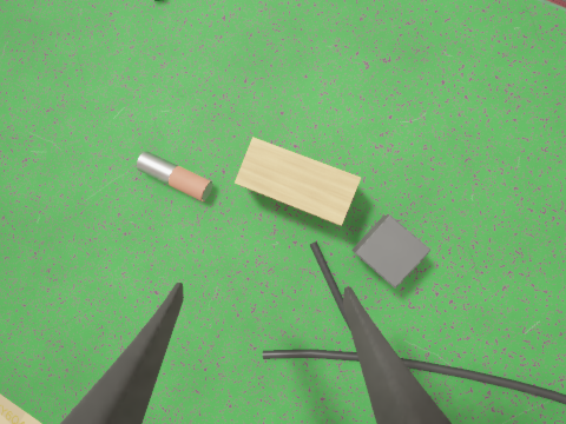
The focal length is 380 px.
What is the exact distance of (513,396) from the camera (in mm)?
226

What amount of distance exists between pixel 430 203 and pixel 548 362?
11.1 centimetres

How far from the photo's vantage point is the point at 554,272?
8.91 inches

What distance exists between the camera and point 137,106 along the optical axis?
259 millimetres

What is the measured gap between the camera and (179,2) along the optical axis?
0.845 ft

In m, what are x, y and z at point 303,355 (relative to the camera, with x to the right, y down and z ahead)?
(0.012, 0.089, 0.235)

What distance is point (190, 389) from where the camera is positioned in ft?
0.813

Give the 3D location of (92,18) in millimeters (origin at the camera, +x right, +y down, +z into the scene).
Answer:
(-137, -139, 265)

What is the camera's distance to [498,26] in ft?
0.768

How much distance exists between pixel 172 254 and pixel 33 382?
13.9 centimetres

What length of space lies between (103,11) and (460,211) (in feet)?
0.909

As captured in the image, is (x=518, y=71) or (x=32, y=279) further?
(x=32, y=279)

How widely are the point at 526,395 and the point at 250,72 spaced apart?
25.8 cm

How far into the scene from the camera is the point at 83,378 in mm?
256

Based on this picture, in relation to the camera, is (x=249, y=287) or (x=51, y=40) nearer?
(x=249, y=287)

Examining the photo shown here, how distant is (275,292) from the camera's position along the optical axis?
9.59 inches

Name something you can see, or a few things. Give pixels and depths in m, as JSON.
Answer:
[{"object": "cube", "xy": [390, 250], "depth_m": 0.209}, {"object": "block", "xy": [297, 180], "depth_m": 0.211}, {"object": "battery", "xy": [175, 176], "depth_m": 0.239}]
